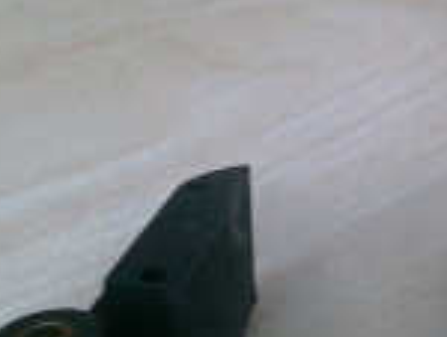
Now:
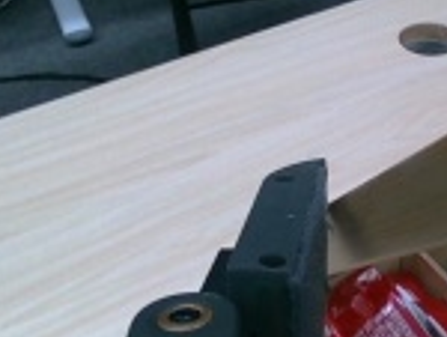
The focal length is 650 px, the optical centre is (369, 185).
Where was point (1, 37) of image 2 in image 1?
out of view
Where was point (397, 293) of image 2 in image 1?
out of view
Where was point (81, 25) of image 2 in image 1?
out of view
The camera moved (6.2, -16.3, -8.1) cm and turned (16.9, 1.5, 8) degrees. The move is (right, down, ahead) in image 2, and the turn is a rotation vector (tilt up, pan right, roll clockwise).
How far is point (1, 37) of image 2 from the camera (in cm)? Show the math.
Match in image 1: out of view, so can't triangulate
Depth ≈ 168.3 cm
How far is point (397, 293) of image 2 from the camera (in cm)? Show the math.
Match in image 1: out of view, so can't triangulate
Depth ≈ 24.1 cm
